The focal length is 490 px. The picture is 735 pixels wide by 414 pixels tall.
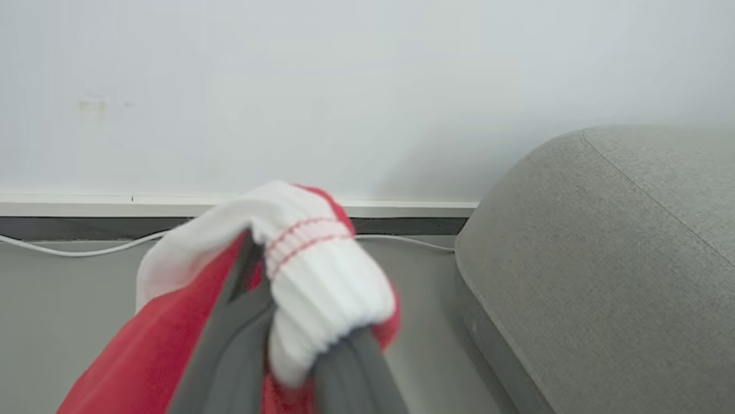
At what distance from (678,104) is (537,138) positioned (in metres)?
0.22

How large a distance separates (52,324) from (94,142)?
0.21 meters

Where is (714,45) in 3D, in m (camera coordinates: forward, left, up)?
(0.720, -0.453, 0.214)

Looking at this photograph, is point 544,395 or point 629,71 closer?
point 544,395

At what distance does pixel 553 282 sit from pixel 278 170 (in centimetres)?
33.6

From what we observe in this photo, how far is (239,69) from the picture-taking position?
50.3 centimetres

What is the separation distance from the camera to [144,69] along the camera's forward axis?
18.11 inches

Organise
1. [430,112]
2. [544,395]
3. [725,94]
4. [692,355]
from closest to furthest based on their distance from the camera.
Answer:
[692,355] → [544,395] → [430,112] → [725,94]

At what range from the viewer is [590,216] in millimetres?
512

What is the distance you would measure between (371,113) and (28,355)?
1.548 feet

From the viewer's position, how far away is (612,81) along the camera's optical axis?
2.333 ft

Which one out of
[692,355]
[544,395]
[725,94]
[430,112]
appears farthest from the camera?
[725,94]

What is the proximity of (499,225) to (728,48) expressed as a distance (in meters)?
0.43

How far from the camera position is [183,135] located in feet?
1.75

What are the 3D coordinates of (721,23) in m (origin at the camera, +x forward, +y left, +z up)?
(0.692, -0.444, 0.233)

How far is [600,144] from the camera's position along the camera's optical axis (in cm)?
54.7

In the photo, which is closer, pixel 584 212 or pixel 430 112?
pixel 584 212

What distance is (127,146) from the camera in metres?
0.52

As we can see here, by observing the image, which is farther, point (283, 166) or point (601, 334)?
point (283, 166)

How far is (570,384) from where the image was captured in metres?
0.51

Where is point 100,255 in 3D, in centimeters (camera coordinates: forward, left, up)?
(56.4, 33.4, -6.2)

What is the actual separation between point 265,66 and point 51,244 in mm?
343

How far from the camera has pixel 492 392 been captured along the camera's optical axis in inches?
25.47
